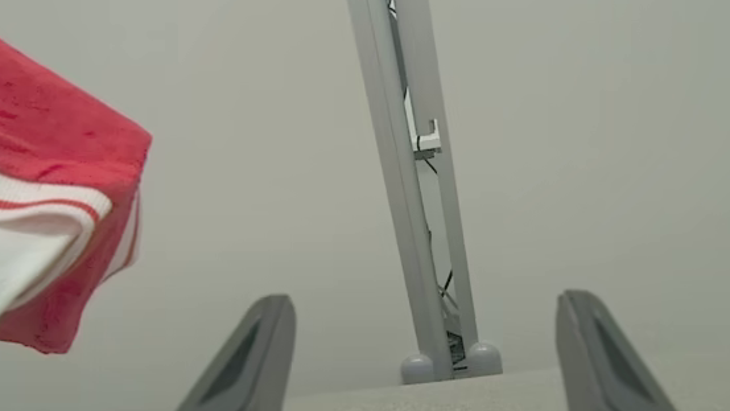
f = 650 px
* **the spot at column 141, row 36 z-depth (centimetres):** 67.0
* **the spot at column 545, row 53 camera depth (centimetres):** 62.7
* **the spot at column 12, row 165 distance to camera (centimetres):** 18.4
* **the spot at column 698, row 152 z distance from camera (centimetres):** 62.4
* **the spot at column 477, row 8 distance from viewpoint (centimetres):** 62.7
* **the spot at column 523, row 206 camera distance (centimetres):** 66.8
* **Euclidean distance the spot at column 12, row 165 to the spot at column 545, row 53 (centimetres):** 53.6
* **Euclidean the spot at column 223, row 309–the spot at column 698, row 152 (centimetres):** 52.7
